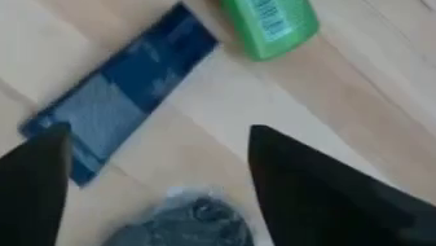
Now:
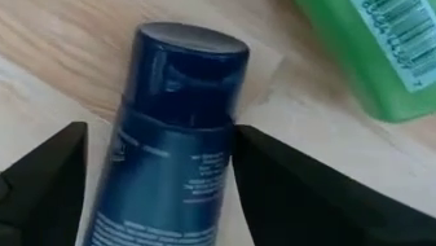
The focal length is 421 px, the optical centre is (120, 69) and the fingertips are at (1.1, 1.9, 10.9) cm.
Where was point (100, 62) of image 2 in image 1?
[111, 20]
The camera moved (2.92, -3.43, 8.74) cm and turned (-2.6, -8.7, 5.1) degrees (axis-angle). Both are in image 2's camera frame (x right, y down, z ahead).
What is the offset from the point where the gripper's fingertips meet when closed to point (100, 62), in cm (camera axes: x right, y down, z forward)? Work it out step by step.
In image 1: (111, 20)
Lens distortion: small
Without the rotation = (111, 20) rotated by (2.6, 8.7, -5.1) degrees = (170, -2)
Shift in x = 170 - 100 = 70 px
Pixels from centre = 170 - 120 = 50 px
Depth = (focal length * move right - pixels from centre * move ahead) / shift = (421 * 2.92 - 50 * 8.74) / 70 = (1229.32 - 437) / 70 = 792.32 / 70 = 11.3 cm
Right of the camera = (x - centre x) * depth / focal length = (100 - 120) * 11.3 / 421 = -0.5 cm
Down from the camera = (y - centre y) * depth / focal length = (62 - 69) * 11.3 / 421 = -0.2 cm
From the fingertips = (right, down, depth) - fingertips = (-0.5, -0.2, 11.3) - (1.1, 1.9, 10.9) = (-1.6, -2.1, 0.4) cm
Between the fingers? maybe
